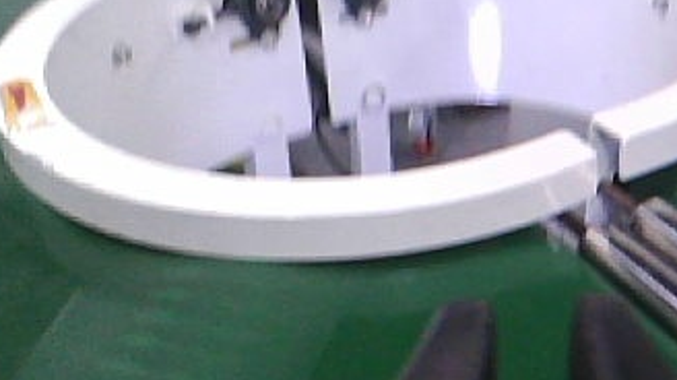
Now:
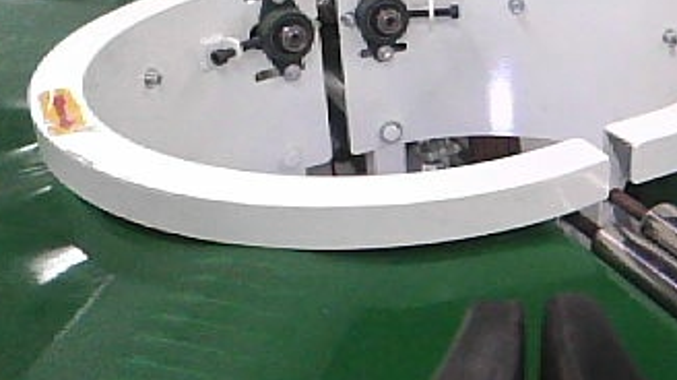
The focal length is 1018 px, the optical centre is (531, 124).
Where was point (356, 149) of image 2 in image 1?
[336, 118]
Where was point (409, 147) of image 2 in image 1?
[393, 117]
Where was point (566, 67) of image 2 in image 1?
[553, 28]
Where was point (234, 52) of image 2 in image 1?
[206, 21]
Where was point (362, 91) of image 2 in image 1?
[342, 57]
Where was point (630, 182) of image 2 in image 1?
[618, 177]
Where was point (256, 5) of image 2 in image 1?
out of view
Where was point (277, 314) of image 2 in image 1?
[250, 335]
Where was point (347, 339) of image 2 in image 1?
[323, 363]
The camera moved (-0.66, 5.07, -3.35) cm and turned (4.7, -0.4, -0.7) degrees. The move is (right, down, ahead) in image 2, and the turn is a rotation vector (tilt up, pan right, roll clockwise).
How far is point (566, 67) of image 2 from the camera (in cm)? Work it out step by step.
Same point in image 1: (553, 28)
Lens distortion: small
With the camera's turn undone = (553, 28) rotated by (-4.7, 0.4, 0.7) degrees = (561, 112)
Disparity in y = 112 - 67 = 45 px
Pixels from centre = 112 - 124 = -12 px
Depth = (focal length × move down - pixels from centre × move ahead) / disparity = (1018 × 5.07 - (-12) × (-3.35)) / 45 = (5161.26 - 40.2) / 45 = 5121.06 / 45 = 113.8 cm
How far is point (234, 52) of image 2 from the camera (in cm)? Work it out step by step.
Same point in image 1: (206, 21)
Lens distortion: small
With the camera's turn undone = (206, 21) rotated by (-4.7, 0.4, 0.7) degrees = (216, 101)
Disparity in y = 101 - 52 = 49 px
Pixels from centre = 101 - 124 = -23 px
Depth = (focal length × move down - pixels from centre × move ahead) / disparity = (1018 × 5.07 - (-23) × (-3.35)) / 49 = (5161.26 - 77.05) / 49 = 5084.21 / 49 = 103.8 cm
